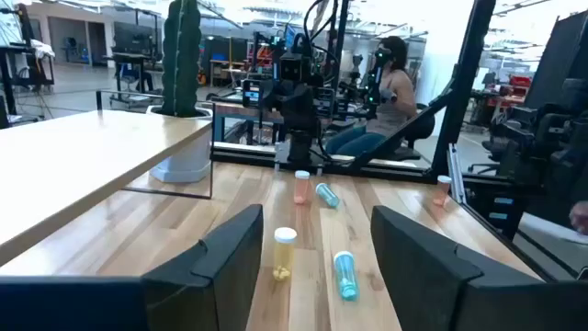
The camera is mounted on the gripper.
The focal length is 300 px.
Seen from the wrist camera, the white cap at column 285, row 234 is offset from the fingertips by 23 millimetres left.
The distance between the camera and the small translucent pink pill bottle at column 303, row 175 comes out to 558 millimetres.
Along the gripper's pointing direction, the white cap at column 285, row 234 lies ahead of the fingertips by 205 millimetres.
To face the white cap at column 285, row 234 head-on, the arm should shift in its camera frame down.
